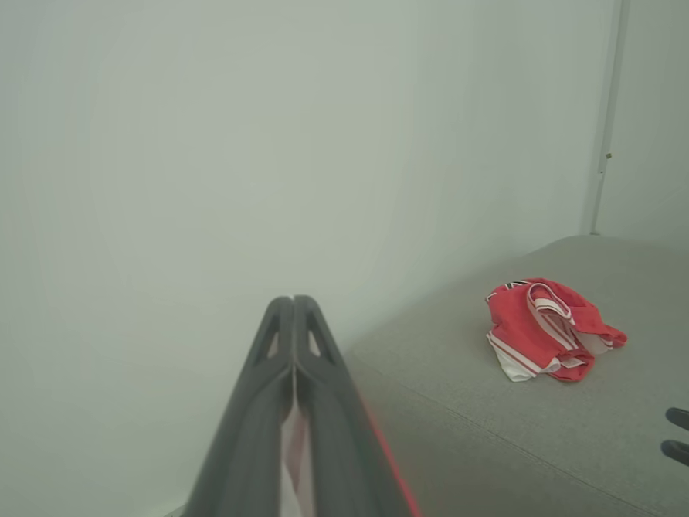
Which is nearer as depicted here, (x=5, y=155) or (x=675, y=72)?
(x=5, y=155)

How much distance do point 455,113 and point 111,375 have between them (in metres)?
0.927

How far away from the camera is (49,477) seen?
49.5 centimetres

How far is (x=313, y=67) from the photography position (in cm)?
66.1

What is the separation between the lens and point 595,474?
1.374ft

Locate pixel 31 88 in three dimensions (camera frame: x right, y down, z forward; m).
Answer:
(-0.364, -0.201, 0.400)

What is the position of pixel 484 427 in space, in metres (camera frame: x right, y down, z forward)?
(0.183, 0.221, 0.499)

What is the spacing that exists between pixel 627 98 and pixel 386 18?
1.345 metres

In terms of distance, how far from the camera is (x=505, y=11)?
39.83 inches

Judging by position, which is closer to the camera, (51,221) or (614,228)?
(51,221)

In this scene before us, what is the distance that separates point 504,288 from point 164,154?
22.48 inches

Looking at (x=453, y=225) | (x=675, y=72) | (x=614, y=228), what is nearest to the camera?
(x=453, y=225)

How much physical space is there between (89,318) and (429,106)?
2.645 ft

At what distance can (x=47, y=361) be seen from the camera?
1.532ft

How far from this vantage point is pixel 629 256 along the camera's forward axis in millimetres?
1025

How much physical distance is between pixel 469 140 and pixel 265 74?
626 mm

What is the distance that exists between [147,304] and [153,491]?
0.368m

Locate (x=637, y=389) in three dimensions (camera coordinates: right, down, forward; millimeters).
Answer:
(388, 173, 519)

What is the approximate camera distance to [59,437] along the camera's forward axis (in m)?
0.496

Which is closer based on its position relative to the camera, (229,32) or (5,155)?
(5,155)

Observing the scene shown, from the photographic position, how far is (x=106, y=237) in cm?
49.0

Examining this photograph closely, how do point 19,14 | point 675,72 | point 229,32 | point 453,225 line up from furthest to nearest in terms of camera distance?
point 675,72, point 453,225, point 229,32, point 19,14

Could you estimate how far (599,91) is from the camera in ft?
5.147
